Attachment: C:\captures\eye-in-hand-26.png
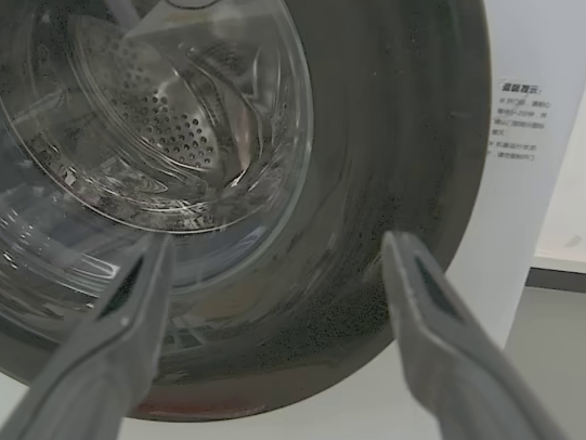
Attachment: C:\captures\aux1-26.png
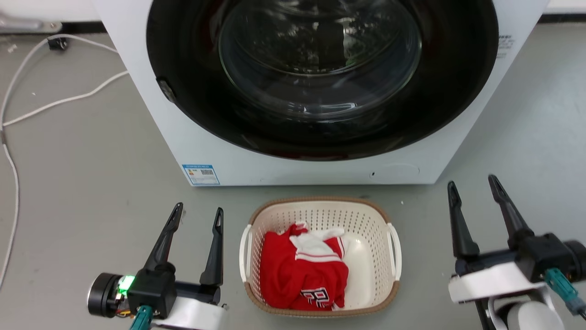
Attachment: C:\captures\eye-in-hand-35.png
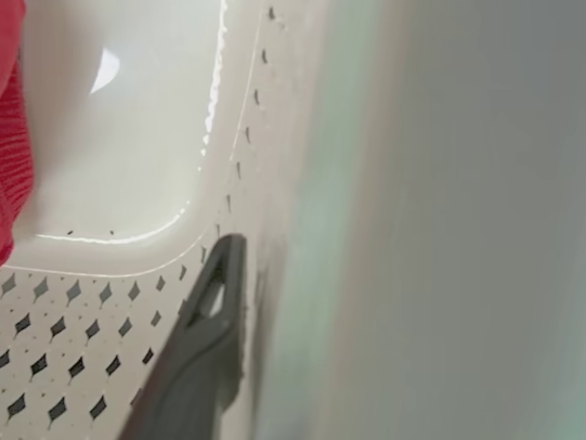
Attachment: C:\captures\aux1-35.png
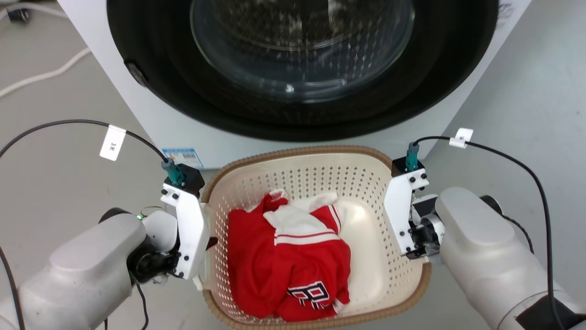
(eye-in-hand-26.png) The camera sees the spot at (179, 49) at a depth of thirty-nine centimetres.
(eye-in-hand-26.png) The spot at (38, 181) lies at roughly forty-six centimetres from the camera.
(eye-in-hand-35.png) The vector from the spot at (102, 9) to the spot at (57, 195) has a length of eight centimetres.
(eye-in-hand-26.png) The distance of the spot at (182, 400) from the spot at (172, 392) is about one centimetre.
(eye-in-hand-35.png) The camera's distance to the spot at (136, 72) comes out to twenty centimetres.
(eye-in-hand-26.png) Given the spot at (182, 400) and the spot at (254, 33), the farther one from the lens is the spot at (182, 400).
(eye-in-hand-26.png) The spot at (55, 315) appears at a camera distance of forty-four centimetres.
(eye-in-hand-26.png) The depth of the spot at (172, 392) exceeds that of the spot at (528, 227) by eight centimetres.
